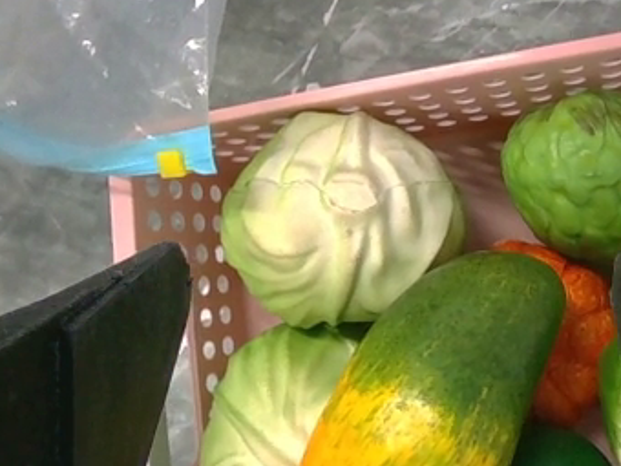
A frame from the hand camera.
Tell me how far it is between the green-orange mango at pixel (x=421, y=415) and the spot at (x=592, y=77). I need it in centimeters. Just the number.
14.7
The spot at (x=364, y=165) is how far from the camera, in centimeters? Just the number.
25.8
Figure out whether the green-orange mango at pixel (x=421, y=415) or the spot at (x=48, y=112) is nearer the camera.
green-orange mango at pixel (x=421, y=415)
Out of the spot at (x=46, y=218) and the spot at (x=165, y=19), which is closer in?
spot at (x=165, y=19)
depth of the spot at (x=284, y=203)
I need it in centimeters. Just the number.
26.0
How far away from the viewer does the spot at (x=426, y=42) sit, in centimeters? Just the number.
34.7
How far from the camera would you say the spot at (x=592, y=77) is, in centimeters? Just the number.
26.5
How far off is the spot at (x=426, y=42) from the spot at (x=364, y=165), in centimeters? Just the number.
11.9
